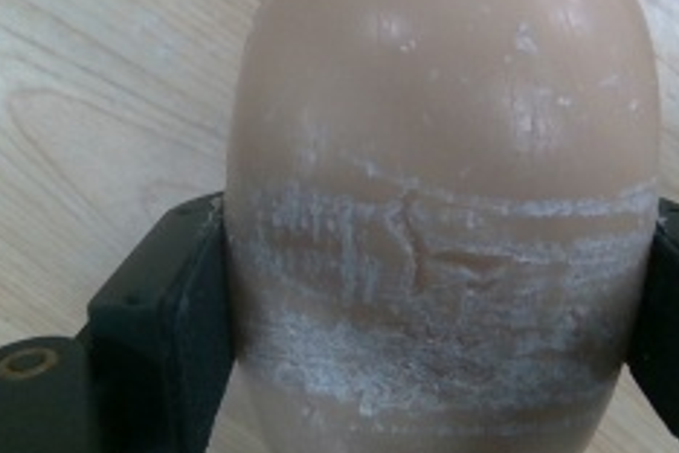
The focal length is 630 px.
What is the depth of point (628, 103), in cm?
7.2
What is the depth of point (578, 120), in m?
0.069
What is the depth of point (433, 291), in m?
0.072
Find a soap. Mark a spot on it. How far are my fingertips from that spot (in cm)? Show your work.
Where the fingertips would meet: at (437, 254), depth ≈ 11.2 cm
Soap: at (442, 152), depth ≈ 6.7 cm
Forward = object depth - fingertip depth = 6.7 - 11.2 = -4.5 cm
Right of the fingertips ≈ -0.3 cm
Down from the fingertips ≈ -1.3 cm
Total distance = sqrt(forward^2 + right^2 + down^2) = sqrt((-4.5)^2 + (-0.3)^2 + (-1.3)^2) = 4.7 cm
